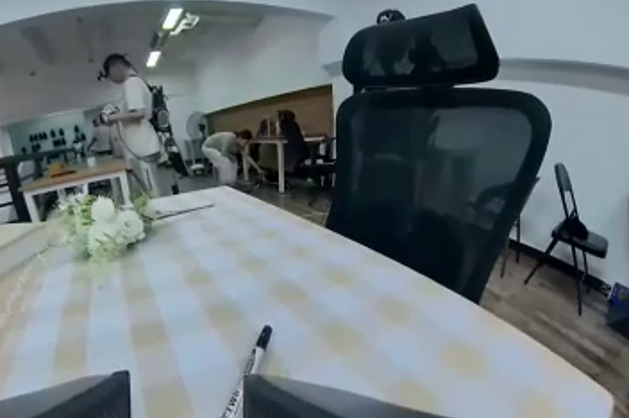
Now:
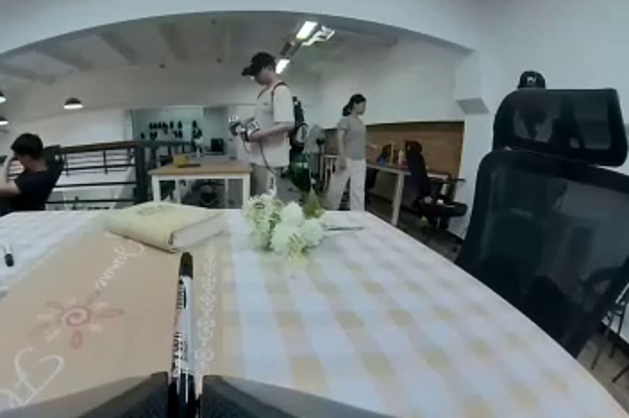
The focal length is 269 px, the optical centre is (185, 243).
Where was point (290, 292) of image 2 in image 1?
[88, 310]
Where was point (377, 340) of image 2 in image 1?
[178, 360]
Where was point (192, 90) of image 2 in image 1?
[67, 94]
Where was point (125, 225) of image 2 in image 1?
out of view
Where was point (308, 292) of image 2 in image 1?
[111, 304]
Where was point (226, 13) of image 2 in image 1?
[82, 10]
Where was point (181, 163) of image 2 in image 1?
[55, 172]
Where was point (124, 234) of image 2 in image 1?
out of view
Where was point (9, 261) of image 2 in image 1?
out of view
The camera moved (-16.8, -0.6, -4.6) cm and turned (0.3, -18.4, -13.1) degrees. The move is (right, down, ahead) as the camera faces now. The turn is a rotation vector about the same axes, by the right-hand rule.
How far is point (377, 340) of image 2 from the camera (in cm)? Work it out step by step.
Same point in image 1: (178, 360)
Lens distortion: too large to triangulate
Depth by eye: about 24.5 cm
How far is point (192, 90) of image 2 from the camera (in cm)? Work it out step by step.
Same point in image 1: (67, 94)
Lens distortion: too large to triangulate
Depth by eye: about 451.1 cm
